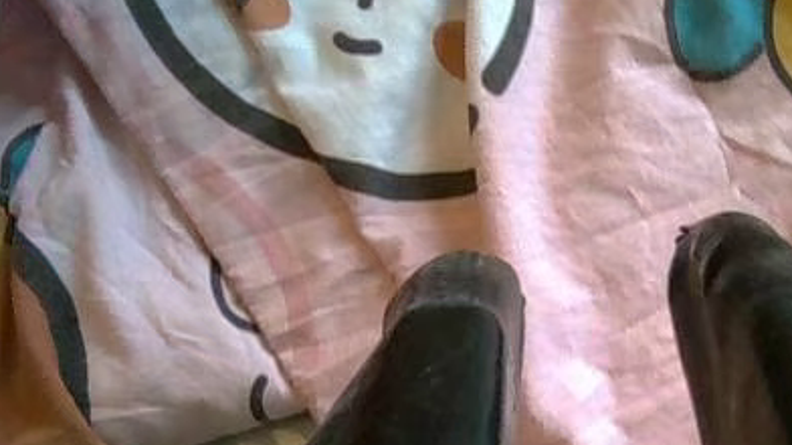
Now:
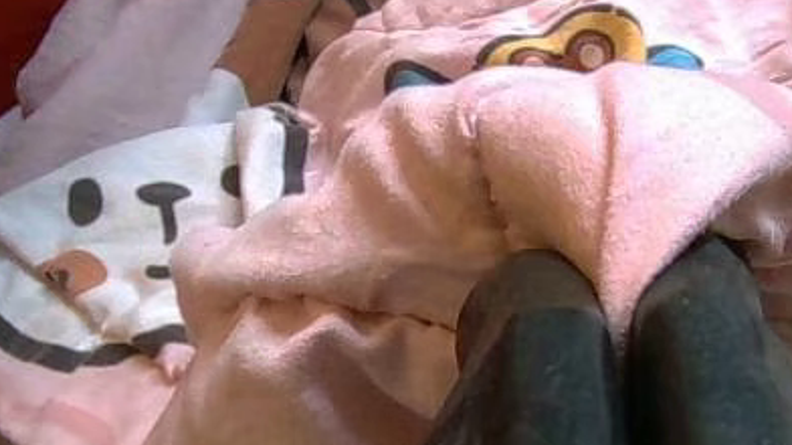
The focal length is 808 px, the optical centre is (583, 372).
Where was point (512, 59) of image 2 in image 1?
out of view
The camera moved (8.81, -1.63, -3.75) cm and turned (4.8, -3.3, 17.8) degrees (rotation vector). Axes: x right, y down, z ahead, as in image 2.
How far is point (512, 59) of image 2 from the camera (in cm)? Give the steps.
Match in image 1: out of view, so can't triangulate
Depth ≈ 32.4 cm
